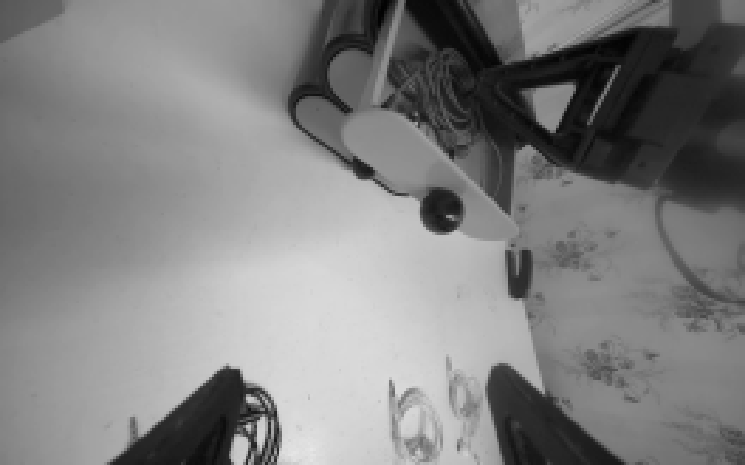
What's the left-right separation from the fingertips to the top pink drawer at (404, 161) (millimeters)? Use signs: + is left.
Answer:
-23
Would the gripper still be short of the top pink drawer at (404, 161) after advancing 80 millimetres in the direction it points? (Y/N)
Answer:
Y.
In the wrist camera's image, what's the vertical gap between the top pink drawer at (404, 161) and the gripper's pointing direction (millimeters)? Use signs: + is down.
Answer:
-50
